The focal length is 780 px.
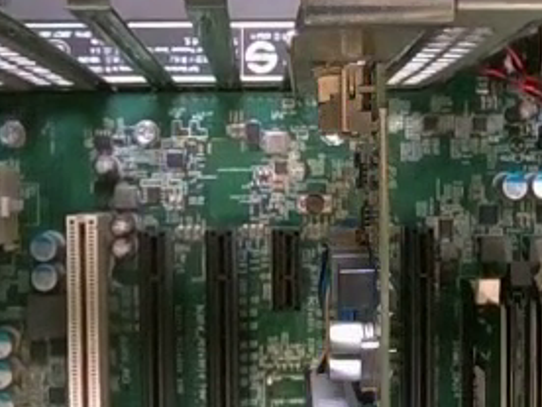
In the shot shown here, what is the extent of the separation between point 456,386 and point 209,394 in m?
0.079

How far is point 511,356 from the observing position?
0.243m

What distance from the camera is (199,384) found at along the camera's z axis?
0.244 m

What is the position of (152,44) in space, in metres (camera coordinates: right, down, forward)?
(-0.027, -0.036, 0.174)

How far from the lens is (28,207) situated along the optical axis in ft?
0.800

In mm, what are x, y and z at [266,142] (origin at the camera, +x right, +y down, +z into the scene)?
(-1, -19, 243)

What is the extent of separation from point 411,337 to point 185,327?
0.233 ft

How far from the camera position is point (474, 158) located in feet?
0.804

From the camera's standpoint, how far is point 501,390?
24.4 centimetres

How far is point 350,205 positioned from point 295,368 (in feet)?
0.179

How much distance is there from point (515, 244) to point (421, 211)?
0.105 ft

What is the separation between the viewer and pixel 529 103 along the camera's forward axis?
0.231 m

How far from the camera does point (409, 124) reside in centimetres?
24.5

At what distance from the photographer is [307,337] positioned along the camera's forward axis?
24.5cm

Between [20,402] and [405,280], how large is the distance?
0.127 metres

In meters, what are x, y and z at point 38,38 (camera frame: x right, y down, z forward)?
(-0.049, -0.035, 0.165)

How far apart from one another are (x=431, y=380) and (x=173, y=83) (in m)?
0.122

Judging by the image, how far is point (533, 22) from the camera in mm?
147
